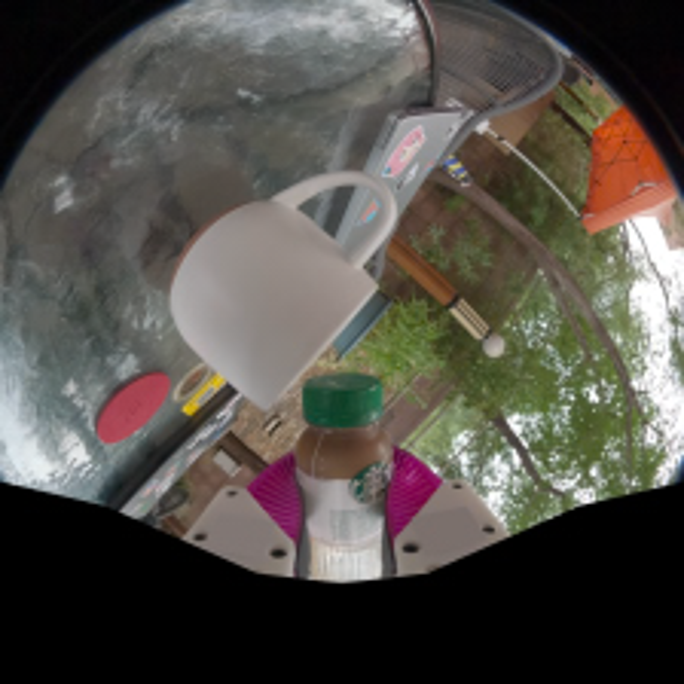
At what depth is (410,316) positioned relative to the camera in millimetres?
499

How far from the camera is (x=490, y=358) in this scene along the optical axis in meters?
2.587

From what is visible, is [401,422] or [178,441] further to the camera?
[401,422]

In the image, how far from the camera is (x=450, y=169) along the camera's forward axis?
87.06 inches

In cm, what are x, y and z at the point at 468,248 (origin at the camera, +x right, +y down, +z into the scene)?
(122.2, -88.4, 227.1)

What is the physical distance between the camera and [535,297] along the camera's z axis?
2677 mm

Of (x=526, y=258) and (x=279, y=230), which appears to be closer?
(x=279, y=230)

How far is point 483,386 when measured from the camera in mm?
2607

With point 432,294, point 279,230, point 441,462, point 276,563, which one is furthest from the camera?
point 441,462

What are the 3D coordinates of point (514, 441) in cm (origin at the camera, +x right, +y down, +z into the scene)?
(229.5, 134.2, 281.8)

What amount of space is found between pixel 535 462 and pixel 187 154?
435.9 cm

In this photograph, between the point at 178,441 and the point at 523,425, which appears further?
the point at 523,425

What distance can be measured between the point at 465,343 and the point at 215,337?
283.9 cm

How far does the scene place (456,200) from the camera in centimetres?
287.6

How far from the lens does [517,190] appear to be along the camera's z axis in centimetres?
261.9

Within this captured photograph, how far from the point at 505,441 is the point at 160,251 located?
3.815 metres

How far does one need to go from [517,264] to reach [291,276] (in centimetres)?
359.0

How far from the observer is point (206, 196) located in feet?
0.437

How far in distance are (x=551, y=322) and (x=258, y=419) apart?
4.212 m

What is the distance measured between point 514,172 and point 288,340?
167.65 inches

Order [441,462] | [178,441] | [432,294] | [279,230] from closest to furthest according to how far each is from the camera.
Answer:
1. [279,230]
2. [178,441]
3. [432,294]
4. [441,462]

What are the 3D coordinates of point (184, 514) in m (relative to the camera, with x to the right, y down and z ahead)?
(-3.548, 3.927, 4.196)

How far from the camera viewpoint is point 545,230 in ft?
8.493
